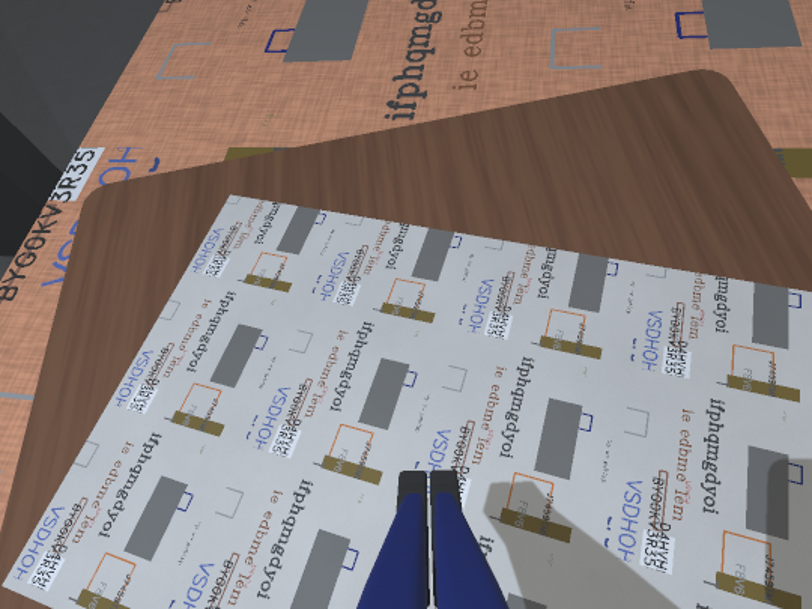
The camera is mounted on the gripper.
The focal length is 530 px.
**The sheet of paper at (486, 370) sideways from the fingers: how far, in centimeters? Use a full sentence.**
Measured left/right from the fingertips, the sheet of paper at (486, 370) sits 2.7 centimeters right.

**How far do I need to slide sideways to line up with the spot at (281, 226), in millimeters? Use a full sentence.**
The horizontal offset in the image from the tool tip to the spot at (281, 226) is 78 millimeters left.

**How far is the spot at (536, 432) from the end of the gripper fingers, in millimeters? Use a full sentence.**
The distance from the fingertips to the spot at (536, 432) is 82 millimeters.

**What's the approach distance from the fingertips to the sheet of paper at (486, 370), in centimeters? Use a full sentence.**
Projected onto the approach axis, the distance from the fingertips to the sheet of paper at (486, 370) comes to 8.8 centimeters.

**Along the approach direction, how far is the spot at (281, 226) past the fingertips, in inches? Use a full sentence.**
In the pointing direction, the distance still to close between the jaws and the spot at (281, 226) is 6.2 inches.

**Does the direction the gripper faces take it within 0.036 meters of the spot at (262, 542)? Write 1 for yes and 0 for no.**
0

